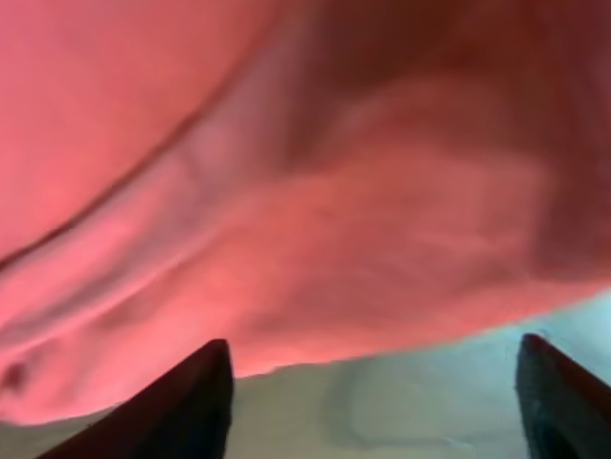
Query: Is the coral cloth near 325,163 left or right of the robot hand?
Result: Left, as far as I can tell.
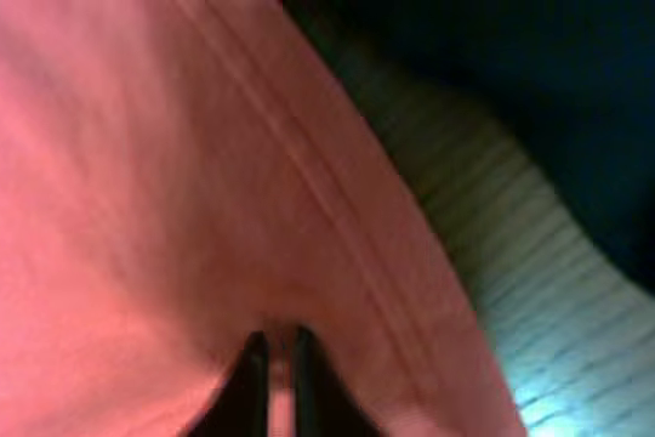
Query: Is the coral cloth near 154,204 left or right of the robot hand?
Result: Left, as far as I can tell.
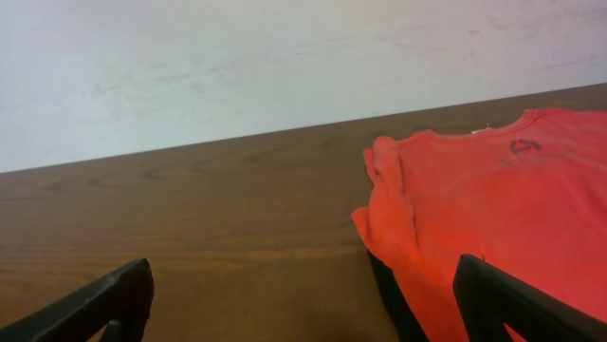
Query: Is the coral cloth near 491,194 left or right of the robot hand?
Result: Right, as far as I can tell.
